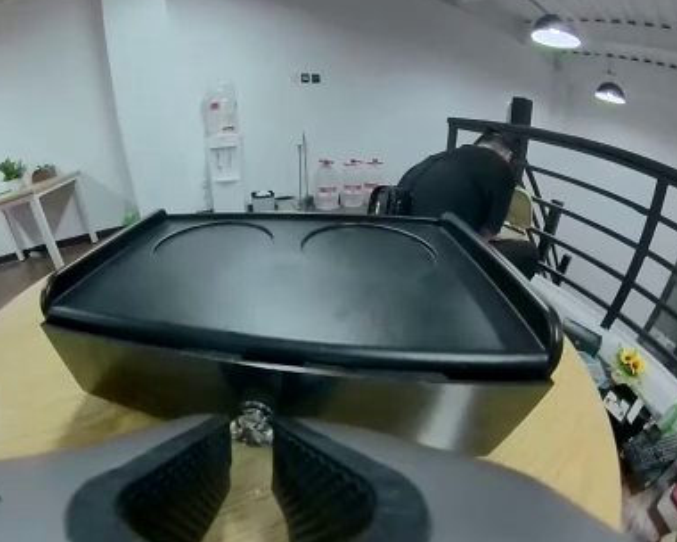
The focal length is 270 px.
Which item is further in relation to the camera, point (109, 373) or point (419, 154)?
point (419, 154)

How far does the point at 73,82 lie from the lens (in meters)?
1.32

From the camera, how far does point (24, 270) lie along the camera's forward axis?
1.36m

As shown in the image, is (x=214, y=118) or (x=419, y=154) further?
(x=419, y=154)

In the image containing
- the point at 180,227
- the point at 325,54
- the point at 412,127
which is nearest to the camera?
the point at 180,227

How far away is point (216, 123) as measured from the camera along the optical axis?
2044 mm

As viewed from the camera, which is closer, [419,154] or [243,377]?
[243,377]

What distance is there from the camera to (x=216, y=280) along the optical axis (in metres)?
0.12

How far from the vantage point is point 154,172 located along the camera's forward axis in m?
1.95

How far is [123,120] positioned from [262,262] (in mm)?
2575

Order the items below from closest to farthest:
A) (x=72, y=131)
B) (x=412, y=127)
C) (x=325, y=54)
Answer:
(x=72, y=131)
(x=325, y=54)
(x=412, y=127)

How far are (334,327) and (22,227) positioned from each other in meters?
3.38

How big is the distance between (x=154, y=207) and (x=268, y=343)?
2.66 metres

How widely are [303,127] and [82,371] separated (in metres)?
2.97

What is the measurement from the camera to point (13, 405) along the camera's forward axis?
0.253 feet

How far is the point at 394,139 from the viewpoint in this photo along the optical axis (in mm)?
3159

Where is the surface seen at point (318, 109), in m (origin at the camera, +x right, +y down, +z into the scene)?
(-0.130, -1.665, 2.619)

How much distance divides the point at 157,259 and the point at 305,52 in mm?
3074

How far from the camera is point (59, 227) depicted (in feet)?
5.55

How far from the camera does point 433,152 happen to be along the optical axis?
3460 millimetres

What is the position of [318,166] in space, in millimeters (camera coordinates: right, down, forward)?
(-180, -1109, 2820)

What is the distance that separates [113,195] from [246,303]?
2.85 meters

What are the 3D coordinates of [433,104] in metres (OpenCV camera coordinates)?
(1.278, -2.027, 3.199)
